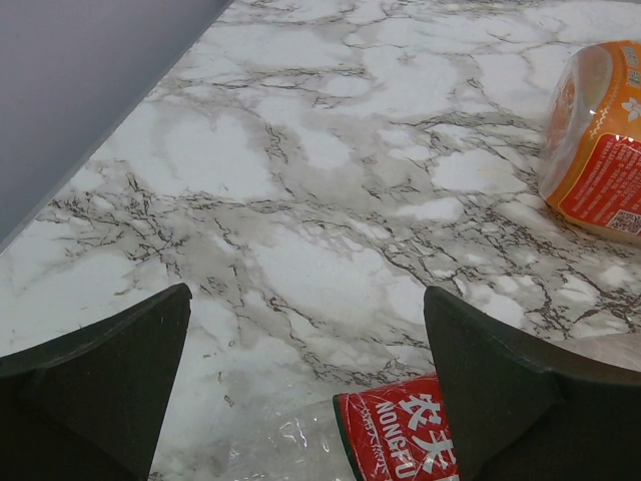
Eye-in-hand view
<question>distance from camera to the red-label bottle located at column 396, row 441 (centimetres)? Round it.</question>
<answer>13 cm.</answer>
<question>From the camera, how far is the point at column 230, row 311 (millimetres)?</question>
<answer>213 mm.</answer>
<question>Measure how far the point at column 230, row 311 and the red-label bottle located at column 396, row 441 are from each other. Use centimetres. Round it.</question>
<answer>12 cm.</answer>
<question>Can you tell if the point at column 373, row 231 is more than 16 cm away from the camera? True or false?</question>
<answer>True.</answer>
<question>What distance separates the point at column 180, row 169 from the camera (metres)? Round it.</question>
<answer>0.27 m.</answer>
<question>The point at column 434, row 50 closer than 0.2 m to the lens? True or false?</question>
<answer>False.</answer>
